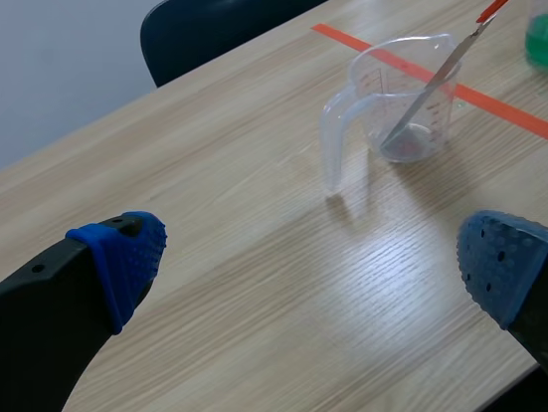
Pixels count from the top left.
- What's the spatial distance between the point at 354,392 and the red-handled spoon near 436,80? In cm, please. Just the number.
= 23.0
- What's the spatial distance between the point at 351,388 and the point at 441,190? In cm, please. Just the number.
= 18.2
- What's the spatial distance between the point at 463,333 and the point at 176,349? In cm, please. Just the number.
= 20.6
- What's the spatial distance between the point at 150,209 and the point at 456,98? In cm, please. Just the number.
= 34.6
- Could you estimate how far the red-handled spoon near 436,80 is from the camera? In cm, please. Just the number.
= 29.2
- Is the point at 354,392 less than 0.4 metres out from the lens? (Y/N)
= Y
